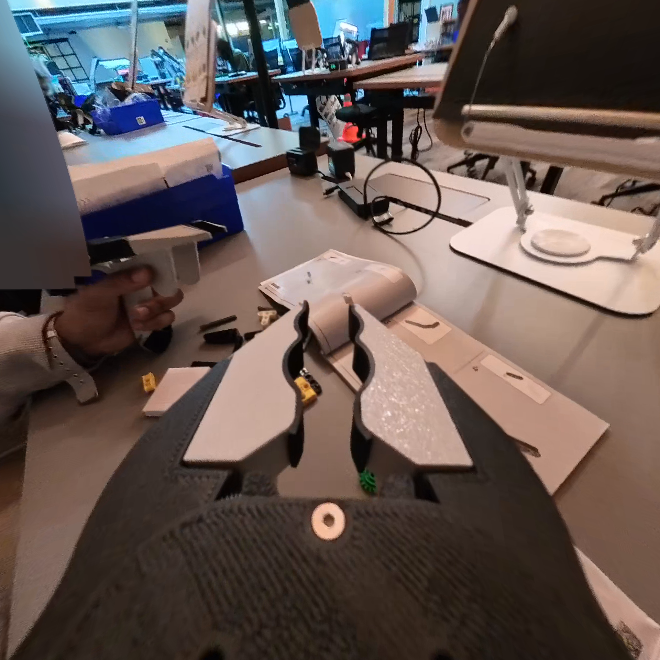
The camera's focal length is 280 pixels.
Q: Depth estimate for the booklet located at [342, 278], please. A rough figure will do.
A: It's 330mm away.
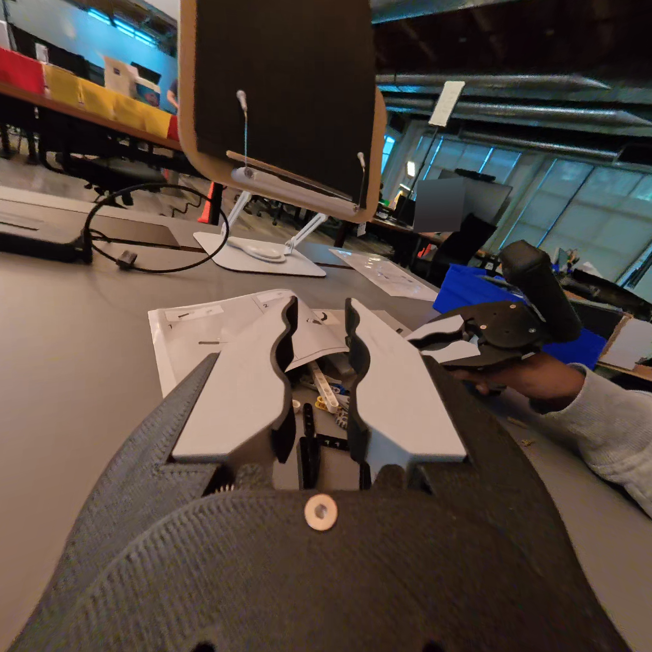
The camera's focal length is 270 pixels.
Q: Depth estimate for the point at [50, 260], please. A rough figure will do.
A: It's 289mm away.
